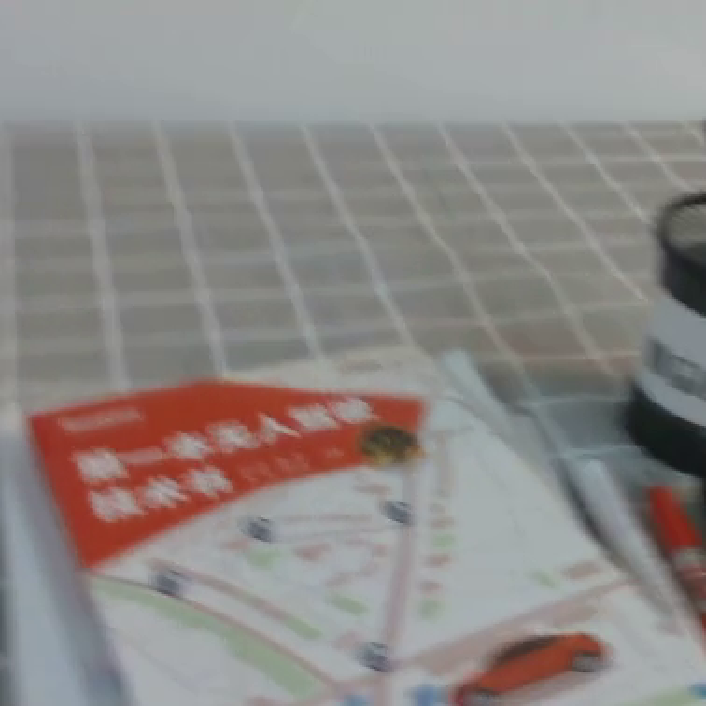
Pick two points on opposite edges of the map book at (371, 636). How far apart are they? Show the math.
Real size ≈ 21.7 cm
Edges: (75, 657), (684, 615)
Size in pixels = sqrt((684 - 75)^2 + (657 - 615)^2) = 610 px
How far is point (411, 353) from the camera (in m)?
0.500
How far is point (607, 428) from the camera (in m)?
0.523
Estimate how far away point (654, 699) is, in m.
0.355
